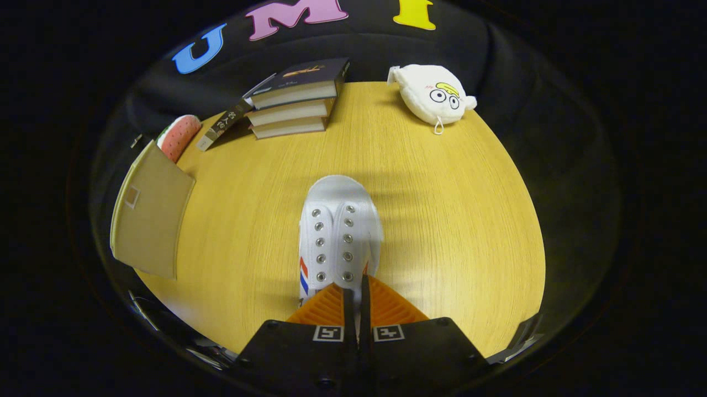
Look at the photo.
checking depth order, point 485,178 or point 233,273 nearer the camera? -> point 233,273
checking depth order, point 380,156 or point 480,244 nearer the camera? -> point 480,244
what's the real distance point 241,271 to point 432,238
(in millimeters) Leave out the unit. -> 273
Point 432,238 is how far from the camera, in millimeters? Leave out the unit. -> 209
